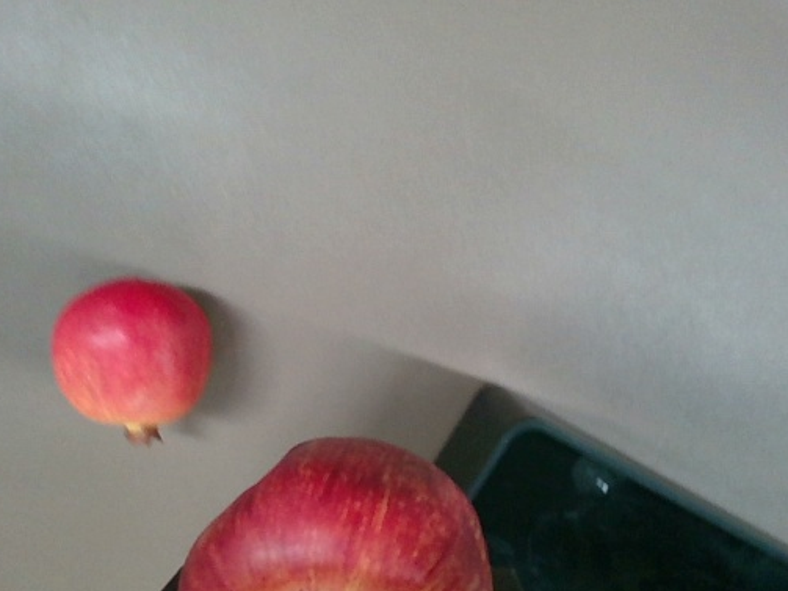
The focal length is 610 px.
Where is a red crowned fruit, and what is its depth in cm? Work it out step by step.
Pixel: (133, 339)
Endpoints: (60, 314), (202, 390)
Apparent size = sqrt((202 - 60)^2 + (390 - 314)^2) = 161 px
True size: about 7.6 cm
Distance = focal length * true size / apparent size = 610 * 7.6 / 161 = 28.8 cm
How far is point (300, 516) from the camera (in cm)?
11.7
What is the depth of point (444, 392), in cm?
36.2
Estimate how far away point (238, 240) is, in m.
0.34
